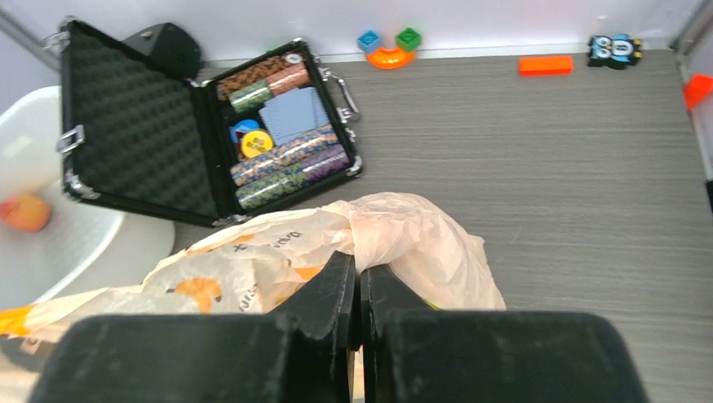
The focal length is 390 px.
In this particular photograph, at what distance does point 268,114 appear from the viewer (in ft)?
2.132

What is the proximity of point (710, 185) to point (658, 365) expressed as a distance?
0.819ft

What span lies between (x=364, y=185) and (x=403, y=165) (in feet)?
0.223

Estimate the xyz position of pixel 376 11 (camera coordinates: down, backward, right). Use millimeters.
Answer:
(-315, -633, 33)

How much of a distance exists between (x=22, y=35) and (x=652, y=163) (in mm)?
1138

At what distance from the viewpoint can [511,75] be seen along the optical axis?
61.6 centimetres

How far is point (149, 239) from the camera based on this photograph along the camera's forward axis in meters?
0.551

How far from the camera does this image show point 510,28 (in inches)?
24.51

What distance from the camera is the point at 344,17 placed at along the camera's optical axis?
0.653 metres

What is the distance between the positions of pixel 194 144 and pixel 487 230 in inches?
18.53

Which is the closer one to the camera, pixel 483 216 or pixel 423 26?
pixel 483 216

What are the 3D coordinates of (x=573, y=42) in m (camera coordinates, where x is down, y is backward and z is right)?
(-0.262, -0.618, 0.356)

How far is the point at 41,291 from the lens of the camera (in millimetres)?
623

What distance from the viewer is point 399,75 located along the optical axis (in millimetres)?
664

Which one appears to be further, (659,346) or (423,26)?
(423,26)

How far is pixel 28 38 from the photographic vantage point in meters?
0.786

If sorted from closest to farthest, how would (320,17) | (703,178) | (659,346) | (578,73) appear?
1. (659,346)
2. (703,178)
3. (578,73)
4. (320,17)

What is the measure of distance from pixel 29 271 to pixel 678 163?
1.002m

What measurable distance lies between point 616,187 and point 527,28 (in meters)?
0.292

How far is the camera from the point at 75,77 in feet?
1.594

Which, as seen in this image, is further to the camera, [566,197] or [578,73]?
[578,73]

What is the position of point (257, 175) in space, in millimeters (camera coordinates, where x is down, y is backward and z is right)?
(-40, -590, -150)

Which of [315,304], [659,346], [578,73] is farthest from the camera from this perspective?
[578,73]
